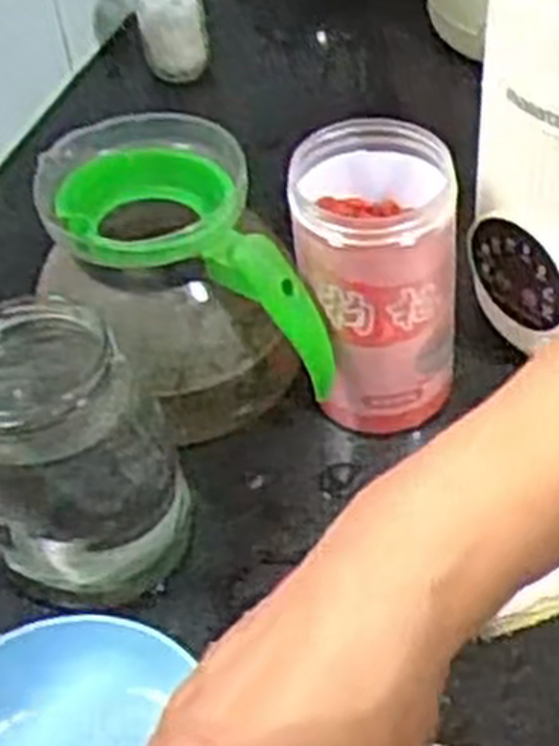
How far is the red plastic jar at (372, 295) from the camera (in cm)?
62.2
